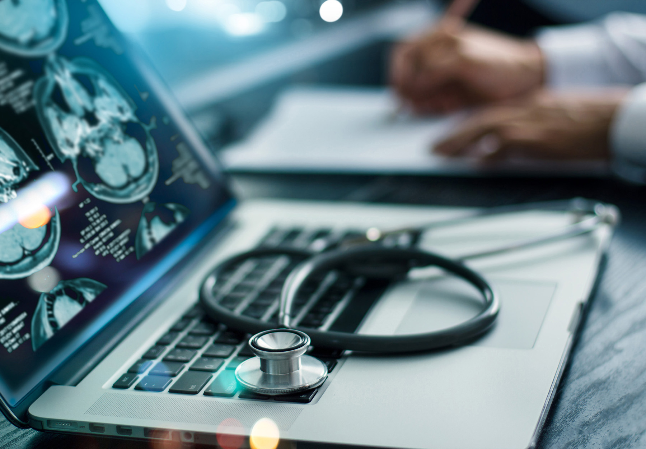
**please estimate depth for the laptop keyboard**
52.8 centimetres

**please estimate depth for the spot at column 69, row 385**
45.2 centimetres

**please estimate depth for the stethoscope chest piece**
42.9 centimetres

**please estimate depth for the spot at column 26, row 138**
48.5 centimetres

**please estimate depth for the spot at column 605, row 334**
49.8 centimetres

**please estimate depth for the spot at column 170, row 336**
48.8 centimetres

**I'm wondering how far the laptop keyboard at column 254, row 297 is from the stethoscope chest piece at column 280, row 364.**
10.4 centimetres

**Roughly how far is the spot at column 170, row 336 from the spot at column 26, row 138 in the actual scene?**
12.7 centimetres

